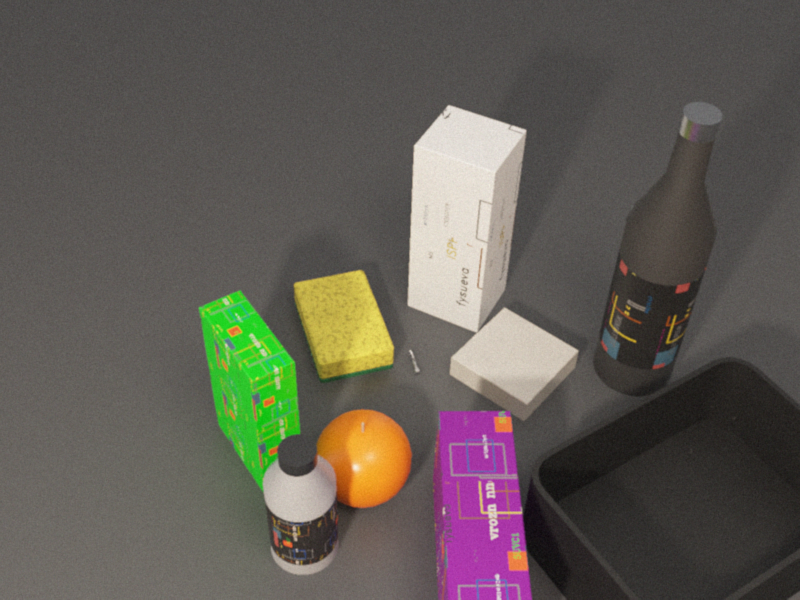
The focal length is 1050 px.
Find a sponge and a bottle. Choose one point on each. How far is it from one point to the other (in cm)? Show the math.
Sponge: at (343, 326), depth ≈ 101.3 cm
Bottle: at (660, 265), depth ≈ 87.8 cm
Difference in the image plane ≈ 27.9 cm
Depth difference = 101.3 - 87.8 = 13.5 cm
Straight-line distance = sqrt(difference in the image plane^2 + depth difference^2) = sqrt(27.9^2 + 13.5^2) = 31.0 cm
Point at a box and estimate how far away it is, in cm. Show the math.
Position in the image: (513, 363)
Edges: (473, 337), (554, 388)
Apparent size = sqrt((554 - 473)^2 + (388 - 337)^2) = 96 px
Physical size ≈ 9.2 cm
Distance = focal length * physical size / apparent size = 1050 * 9.2 / 96 = 100.6 cm
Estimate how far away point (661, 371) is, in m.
0.979
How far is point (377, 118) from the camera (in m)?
1.299
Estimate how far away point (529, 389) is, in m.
0.968
